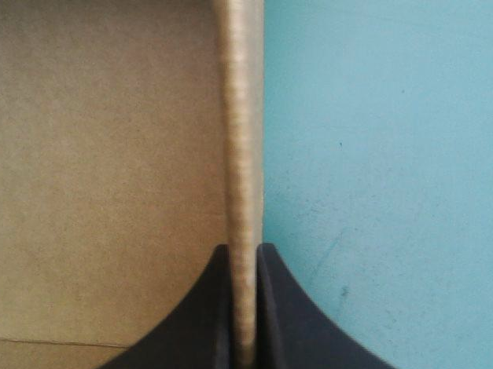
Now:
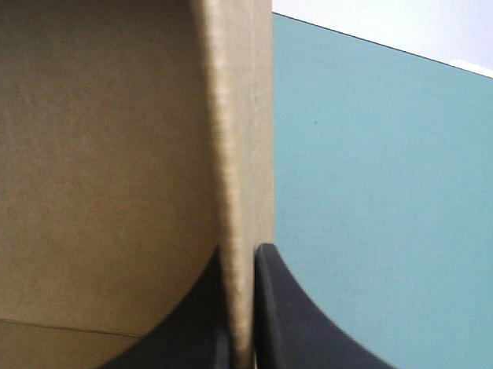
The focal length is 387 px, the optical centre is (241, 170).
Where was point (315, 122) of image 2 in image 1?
[400, 91]
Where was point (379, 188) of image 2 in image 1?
[479, 163]
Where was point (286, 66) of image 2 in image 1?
[366, 31]
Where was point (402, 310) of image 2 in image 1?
out of view
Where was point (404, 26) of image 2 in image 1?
out of view
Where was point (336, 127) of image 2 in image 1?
[426, 95]
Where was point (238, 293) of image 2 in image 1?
moved
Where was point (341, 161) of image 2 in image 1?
[431, 133]
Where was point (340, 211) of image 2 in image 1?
[428, 190]
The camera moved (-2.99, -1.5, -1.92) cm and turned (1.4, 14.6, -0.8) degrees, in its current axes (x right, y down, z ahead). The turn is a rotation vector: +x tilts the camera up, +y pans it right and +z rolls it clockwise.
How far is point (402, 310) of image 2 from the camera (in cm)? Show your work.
Same point in image 1: out of view, so can't triangulate
Depth ≈ 40.1 cm
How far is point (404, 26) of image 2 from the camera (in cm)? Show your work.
Same point in image 1: out of view, so can't triangulate
Depth ≈ 50.9 cm
